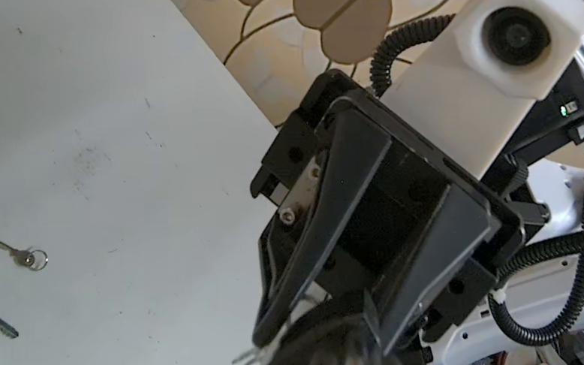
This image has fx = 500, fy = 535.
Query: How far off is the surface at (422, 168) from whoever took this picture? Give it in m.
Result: Its depth is about 0.18 m.
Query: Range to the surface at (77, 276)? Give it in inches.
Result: The surface at (77, 276) sits about 19 in away.
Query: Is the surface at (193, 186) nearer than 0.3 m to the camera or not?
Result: Nope
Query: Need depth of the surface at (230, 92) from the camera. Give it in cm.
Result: 73 cm, roughly.
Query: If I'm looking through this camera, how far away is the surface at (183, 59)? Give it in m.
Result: It's 0.69 m away.
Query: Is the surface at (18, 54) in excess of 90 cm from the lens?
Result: Nope
